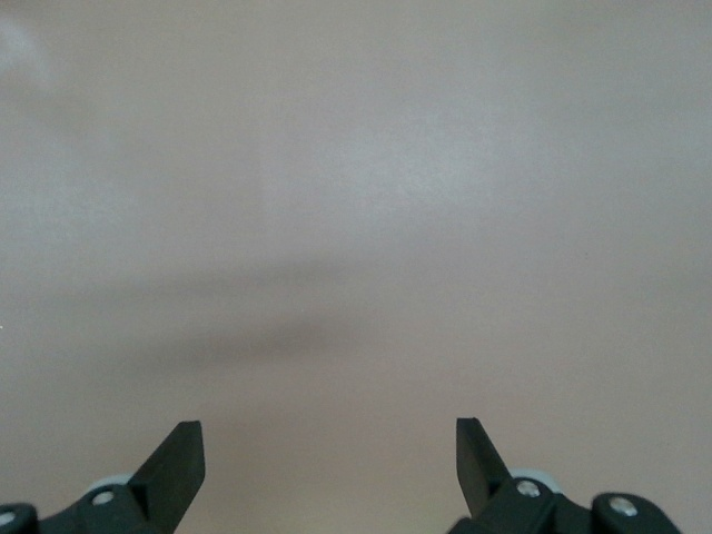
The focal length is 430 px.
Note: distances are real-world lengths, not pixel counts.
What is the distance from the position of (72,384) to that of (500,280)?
66.6cm

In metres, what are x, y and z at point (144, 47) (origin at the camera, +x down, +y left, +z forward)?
(-0.308, 0.299, 0.593)

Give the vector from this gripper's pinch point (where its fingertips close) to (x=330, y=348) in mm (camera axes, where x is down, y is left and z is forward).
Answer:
(60, 31, 483)

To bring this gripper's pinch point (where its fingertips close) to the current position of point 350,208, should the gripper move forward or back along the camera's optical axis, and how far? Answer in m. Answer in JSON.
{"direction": "forward", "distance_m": 0.460}

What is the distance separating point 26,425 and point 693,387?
103.3cm

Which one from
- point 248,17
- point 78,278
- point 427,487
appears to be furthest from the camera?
point 427,487

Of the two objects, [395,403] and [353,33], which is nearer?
[353,33]

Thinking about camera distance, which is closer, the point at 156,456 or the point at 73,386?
the point at 156,456

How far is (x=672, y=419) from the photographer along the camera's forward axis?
665 millimetres

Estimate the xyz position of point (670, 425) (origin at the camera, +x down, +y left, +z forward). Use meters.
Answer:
(0.245, -0.487, 0.666)

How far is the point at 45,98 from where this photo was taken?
1.971 feet

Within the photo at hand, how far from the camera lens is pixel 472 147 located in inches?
24.20

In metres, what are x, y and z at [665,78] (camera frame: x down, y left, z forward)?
(-0.270, -0.435, 0.604)

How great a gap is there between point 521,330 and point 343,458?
1.105 feet

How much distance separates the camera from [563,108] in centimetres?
60.8

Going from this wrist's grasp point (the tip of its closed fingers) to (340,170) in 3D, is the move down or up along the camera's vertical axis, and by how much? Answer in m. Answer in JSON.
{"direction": "up", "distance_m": 0.200}

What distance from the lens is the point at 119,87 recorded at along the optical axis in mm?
600

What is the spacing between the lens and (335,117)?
1.995ft

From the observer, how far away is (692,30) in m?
0.597

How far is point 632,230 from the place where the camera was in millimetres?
630

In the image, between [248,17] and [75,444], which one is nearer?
[248,17]

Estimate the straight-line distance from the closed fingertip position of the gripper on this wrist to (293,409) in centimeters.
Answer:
52.5

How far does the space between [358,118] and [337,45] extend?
0.104m

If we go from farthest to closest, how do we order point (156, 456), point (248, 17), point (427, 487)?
1. point (427, 487)
2. point (248, 17)
3. point (156, 456)

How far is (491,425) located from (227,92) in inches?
24.75

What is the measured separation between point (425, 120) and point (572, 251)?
0.290 m

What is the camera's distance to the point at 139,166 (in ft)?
2.014
